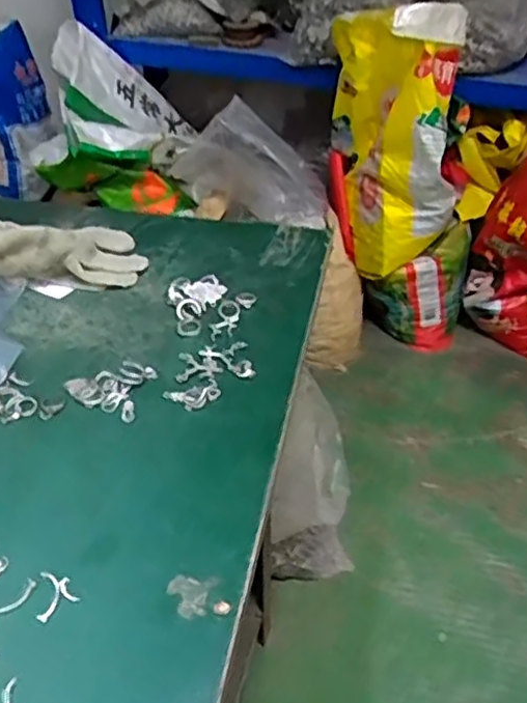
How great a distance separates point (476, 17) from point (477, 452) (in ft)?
3.227

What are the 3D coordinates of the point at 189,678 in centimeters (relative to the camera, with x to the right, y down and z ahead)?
(-4.7, 20.9, 41.2)

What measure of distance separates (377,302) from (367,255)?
0.141 m

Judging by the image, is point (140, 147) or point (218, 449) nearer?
point (218, 449)

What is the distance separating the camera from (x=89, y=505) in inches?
20.24

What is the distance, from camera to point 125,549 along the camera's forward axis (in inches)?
19.10

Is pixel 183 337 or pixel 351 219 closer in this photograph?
pixel 183 337

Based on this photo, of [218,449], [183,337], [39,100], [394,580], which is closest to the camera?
[218,449]

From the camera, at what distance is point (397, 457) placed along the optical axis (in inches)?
57.62

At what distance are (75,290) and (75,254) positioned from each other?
38 mm

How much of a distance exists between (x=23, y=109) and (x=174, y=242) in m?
1.625

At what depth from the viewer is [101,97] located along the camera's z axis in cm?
173.5

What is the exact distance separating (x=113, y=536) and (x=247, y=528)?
0.329ft

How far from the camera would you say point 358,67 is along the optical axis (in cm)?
150.4

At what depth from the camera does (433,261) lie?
1.621m

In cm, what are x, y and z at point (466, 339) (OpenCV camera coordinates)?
(53.4, -3.0, 173.1)

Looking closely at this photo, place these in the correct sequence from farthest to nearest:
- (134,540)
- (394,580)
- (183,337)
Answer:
(394,580)
(183,337)
(134,540)

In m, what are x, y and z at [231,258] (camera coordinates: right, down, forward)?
(-0.035, -0.102, 0.753)

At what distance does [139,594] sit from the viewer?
1.496 feet

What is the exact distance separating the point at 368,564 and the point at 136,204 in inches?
41.86

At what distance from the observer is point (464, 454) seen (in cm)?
142.8

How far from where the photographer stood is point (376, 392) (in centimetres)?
161.6

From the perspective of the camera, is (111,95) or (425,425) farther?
(111,95)
